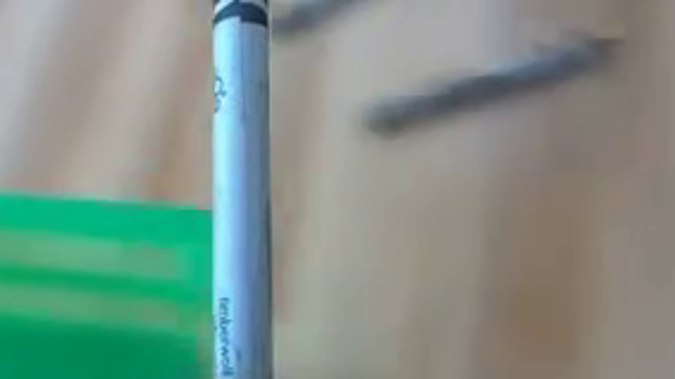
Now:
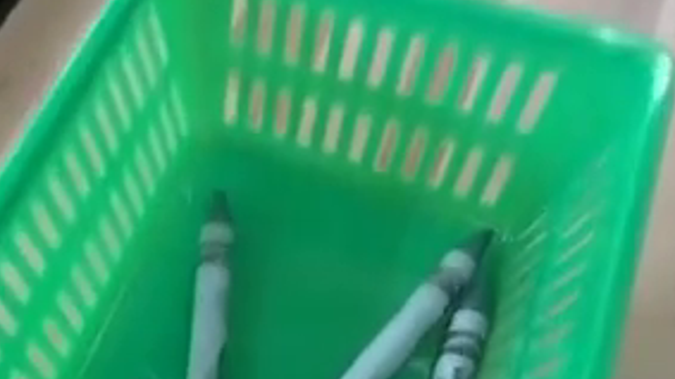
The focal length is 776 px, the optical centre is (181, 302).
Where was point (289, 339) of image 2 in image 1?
out of view
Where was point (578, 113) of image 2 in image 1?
[192, 268]
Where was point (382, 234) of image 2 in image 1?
[109, 373]
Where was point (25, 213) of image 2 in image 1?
out of view
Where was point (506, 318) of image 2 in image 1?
out of view
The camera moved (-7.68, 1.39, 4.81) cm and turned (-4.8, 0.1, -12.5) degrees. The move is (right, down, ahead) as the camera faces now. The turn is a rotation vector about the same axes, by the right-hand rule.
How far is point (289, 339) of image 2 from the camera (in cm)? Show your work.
Same point in image 1: out of view, so can't triangulate
Depth by eye ~ 18.7 cm
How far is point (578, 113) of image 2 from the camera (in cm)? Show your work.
Same point in image 1: (192, 268)
Lens distortion: small
Corrected for the turn = (192, 268) rotated by (4.8, -0.1, 12.5) degrees = (205, 206)
Parallax in x = 205 - 578 = -373 px
Pixels from centre = 205 - 181 = 24 px
Depth = (focal length * move right - pixels from centre * move ahead) / parallax = (776 * (-7.68) - 24 * 4.81) / (-373) = (-5959.68 - 115.44) / (-373) = -6075.12 / (-373) = 16.3 cm
